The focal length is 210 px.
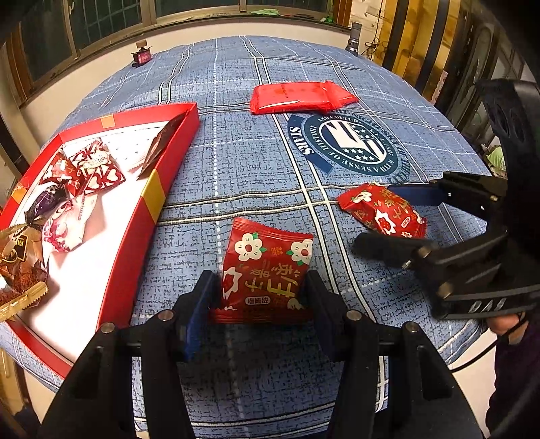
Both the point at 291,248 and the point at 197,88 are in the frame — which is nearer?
the point at 291,248

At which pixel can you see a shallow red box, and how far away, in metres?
[169, 162], 0.149 metres

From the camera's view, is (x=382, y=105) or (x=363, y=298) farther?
(x=382, y=105)

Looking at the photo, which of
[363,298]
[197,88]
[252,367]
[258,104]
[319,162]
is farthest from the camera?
[197,88]

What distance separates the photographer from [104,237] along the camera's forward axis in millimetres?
126

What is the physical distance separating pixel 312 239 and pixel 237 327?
0.072 metres

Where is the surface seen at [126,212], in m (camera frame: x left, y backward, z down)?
(0.105, -0.140, -0.007)

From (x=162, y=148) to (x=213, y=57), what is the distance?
323mm

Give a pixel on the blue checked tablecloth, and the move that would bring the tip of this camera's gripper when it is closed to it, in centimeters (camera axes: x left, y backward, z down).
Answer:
(236, 142), offset (2.3, -6.4, -11.3)

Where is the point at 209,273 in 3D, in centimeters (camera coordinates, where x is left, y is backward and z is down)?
(2.8, -11.3, 2.9)

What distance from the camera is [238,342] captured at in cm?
9.9

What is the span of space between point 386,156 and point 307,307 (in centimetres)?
19.4

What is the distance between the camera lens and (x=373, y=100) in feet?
0.929

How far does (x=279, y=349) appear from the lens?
0.097 m

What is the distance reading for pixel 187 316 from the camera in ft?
0.249

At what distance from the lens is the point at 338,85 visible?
0.888ft

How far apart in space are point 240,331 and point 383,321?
8.9cm

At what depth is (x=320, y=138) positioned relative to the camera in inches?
8.08

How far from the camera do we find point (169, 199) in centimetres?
15.5
